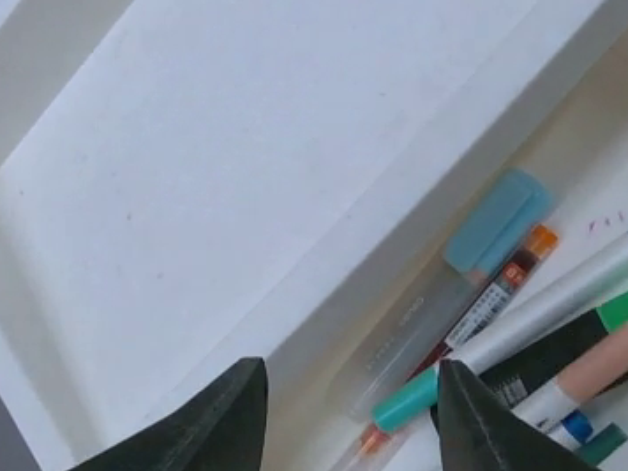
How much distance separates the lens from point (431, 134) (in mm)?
202

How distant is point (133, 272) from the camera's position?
0.876 feet

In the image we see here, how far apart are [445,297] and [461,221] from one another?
30 mm

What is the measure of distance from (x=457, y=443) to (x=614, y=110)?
0.197 meters

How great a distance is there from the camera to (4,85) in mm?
311

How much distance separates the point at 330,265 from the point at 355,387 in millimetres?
87

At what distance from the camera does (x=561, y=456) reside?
0.087m

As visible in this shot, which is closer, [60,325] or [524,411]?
[524,411]

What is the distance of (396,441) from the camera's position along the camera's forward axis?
0.267m

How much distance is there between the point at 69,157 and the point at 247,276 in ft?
0.385

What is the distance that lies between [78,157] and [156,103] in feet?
0.147

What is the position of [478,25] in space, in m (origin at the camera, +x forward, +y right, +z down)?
(0.215, 0.051, -0.065)

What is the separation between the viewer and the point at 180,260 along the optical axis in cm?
25.6

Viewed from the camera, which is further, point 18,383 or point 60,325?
point 60,325

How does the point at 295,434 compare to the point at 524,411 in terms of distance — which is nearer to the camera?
the point at 524,411

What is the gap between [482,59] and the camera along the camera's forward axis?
0.693 feet

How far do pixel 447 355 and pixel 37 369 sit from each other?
152mm

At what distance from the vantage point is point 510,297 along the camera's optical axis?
0.256 m

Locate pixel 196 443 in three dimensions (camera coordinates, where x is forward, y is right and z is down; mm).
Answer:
(96, -16, 29)

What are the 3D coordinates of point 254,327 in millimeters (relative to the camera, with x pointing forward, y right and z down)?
(216, -18, 29)

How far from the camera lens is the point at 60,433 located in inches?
9.61

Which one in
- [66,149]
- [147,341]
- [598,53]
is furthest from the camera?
[66,149]

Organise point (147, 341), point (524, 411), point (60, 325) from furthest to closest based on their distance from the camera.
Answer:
point (60, 325)
point (147, 341)
point (524, 411)
